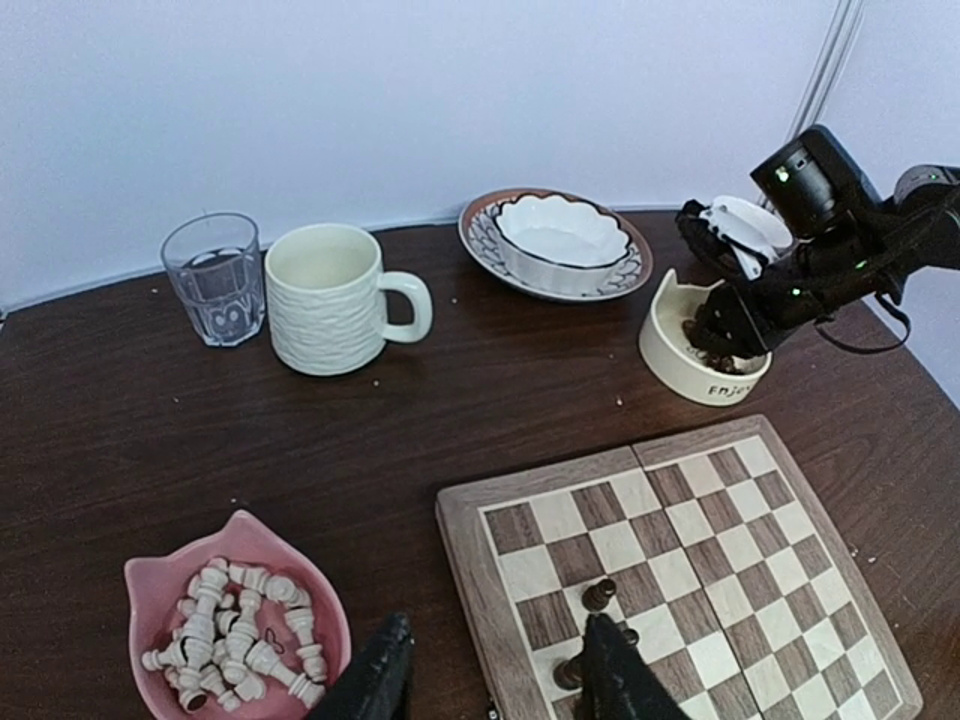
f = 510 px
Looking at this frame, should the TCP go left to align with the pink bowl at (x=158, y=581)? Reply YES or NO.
YES
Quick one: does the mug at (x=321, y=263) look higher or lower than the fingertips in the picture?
higher
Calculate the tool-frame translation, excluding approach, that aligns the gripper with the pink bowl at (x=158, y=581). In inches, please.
7.4 inches to the left, 4.3 inches down
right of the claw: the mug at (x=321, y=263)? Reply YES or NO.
NO
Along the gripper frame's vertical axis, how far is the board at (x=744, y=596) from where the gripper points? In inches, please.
6.4 inches down
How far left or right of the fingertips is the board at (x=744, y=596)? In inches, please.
6.4 inches to the right
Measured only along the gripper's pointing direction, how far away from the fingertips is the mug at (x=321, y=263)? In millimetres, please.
approximately 337 millimetres
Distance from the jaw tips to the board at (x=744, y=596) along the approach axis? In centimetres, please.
approximately 13.6 centimetres
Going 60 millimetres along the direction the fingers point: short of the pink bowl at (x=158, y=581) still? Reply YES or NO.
YES
